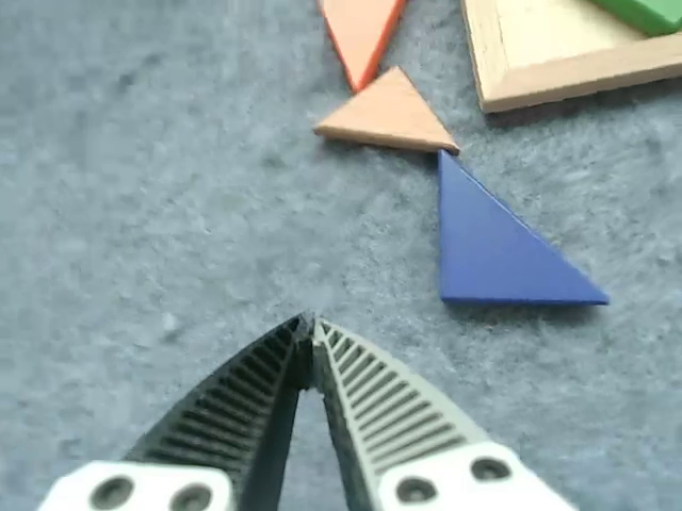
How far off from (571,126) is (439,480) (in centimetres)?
12.4

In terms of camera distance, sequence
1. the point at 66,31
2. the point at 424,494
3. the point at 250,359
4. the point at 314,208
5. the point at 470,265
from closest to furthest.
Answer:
the point at 424,494 → the point at 250,359 → the point at 470,265 → the point at 314,208 → the point at 66,31

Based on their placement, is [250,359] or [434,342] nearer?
[250,359]

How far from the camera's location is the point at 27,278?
7.23 inches

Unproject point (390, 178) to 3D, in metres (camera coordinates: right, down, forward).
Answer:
(0.017, -0.026, 0.161)

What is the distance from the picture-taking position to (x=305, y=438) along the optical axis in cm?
15.6

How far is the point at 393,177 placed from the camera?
0.16 meters

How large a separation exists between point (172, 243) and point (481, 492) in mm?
137

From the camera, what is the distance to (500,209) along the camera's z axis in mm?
143

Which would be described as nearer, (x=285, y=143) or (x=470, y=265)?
(x=470, y=265)

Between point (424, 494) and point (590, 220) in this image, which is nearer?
point (424, 494)

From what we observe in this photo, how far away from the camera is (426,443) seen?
82 mm

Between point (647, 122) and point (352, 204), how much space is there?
9.4 cm

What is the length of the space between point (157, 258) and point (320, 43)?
0.316 ft

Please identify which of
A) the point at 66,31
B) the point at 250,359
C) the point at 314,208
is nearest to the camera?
the point at 250,359

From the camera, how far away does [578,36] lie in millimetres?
153

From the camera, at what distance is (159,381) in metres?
0.17

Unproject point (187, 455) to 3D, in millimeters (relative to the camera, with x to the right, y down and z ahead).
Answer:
(-26, 34, 81)

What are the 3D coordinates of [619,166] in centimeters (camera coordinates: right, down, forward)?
(8.5, -2.7, 14.8)

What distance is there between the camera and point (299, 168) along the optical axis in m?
0.17

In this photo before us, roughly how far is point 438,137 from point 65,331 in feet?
0.49

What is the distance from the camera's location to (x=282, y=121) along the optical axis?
0.559ft

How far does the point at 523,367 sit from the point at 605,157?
70 millimetres
